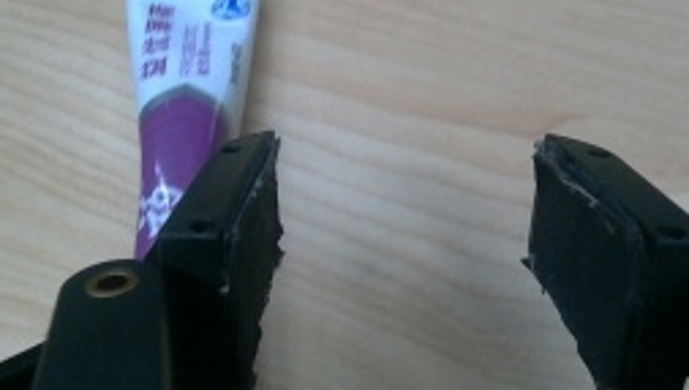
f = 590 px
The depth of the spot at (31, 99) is 20.1 cm.
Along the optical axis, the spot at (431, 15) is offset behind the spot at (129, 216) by 2.8 cm.
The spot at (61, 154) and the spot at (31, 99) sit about 2.8 cm from each other.
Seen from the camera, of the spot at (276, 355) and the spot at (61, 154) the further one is the spot at (61, 154).
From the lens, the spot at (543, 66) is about 19.2 cm away.
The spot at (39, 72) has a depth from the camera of 20.6 cm.
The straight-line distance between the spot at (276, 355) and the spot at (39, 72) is 13.3 cm.
